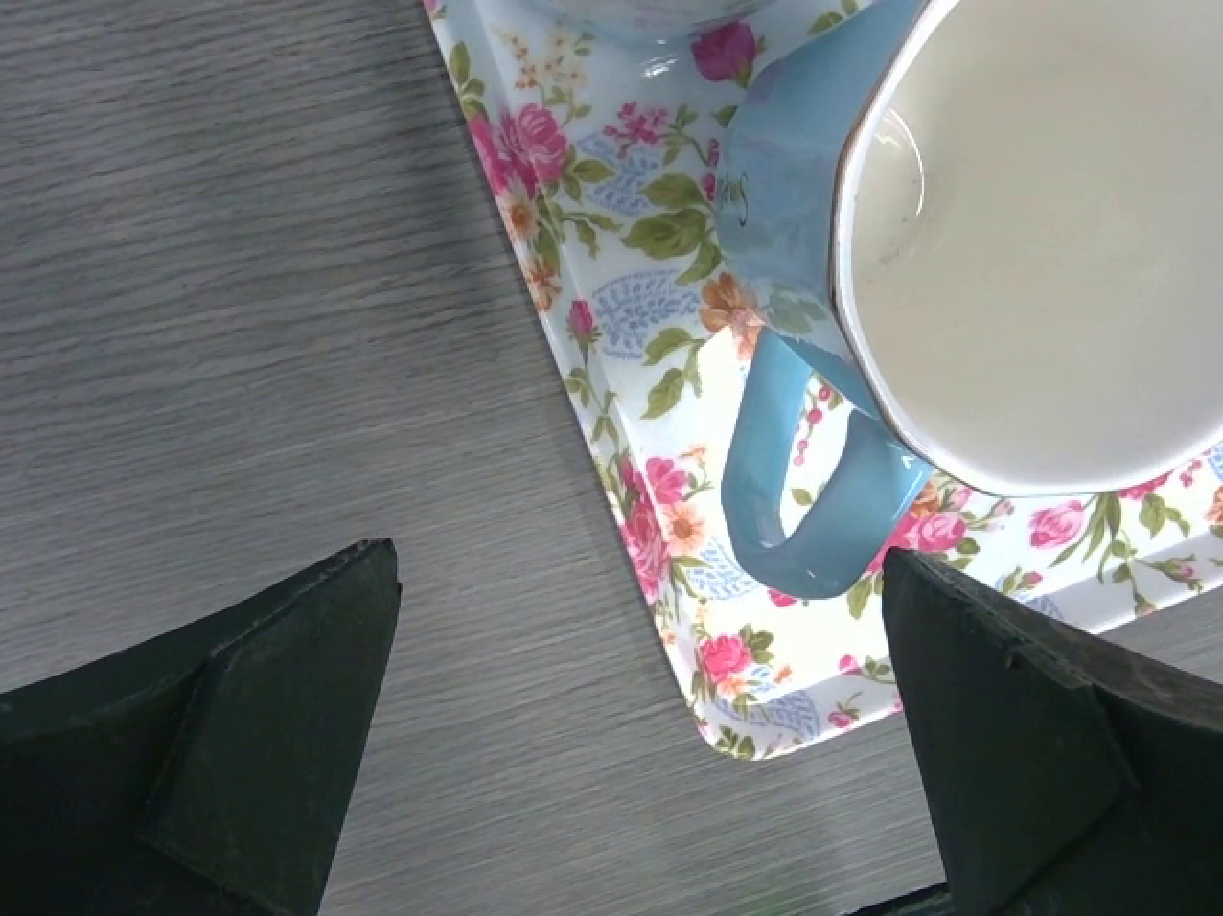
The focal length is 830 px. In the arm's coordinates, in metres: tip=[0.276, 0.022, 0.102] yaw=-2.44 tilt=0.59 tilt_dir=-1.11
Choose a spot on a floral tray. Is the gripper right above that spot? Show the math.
Floral tray: pixel (606, 246)
Going straight down, the gripper lands at: (597, 445)
Error right in the picture ≈ 0.005 m
Error up in the picture ≈ 0.051 m
Picture right, in the arm's axes = (cos(yaw), sin(yaw)) = (cos(-2.44), sin(-2.44)) = (-0.764, -0.645)
Picture up, in the arm's axes = (-sin(yaw), cos(yaw)) = (0.645, -0.764)
Move = error right × picture right + error up × picture up = 0.005 × (-0.764, -0.645) + 0.051 × (0.645, -0.764) = (0.029, -0.042) m
New position = tip + move = (0.276, 0.022) + (0.029, -0.042) = (0.305, -0.020) m
Distance to move = √(0.029² + (-0.042)²) = 0.051 m
Lined up (within 0.02 m)? 0.051 ≥ 0.02, so no
